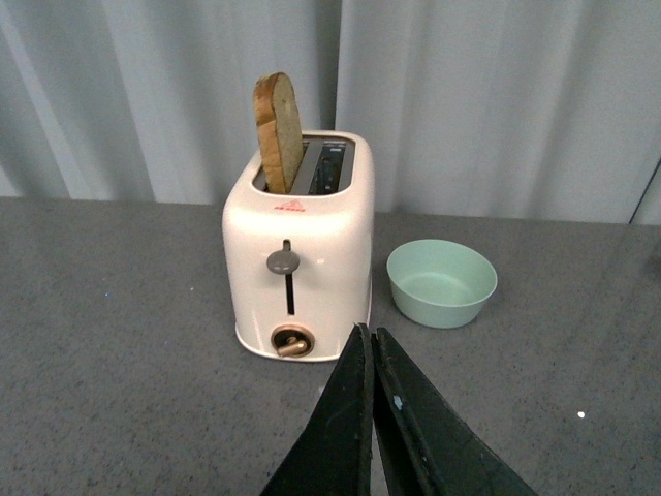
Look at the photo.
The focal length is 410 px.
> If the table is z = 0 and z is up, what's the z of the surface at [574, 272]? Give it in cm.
0.0 cm
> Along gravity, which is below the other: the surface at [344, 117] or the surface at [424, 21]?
the surface at [344, 117]
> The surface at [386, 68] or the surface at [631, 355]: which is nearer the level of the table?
the surface at [631, 355]
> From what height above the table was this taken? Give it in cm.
30.5 cm
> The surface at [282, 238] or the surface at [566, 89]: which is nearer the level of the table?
the surface at [282, 238]
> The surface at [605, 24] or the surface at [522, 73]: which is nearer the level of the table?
the surface at [522, 73]
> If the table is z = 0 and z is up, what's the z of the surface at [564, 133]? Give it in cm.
14.6 cm
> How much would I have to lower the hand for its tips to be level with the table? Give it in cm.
23.2 cm
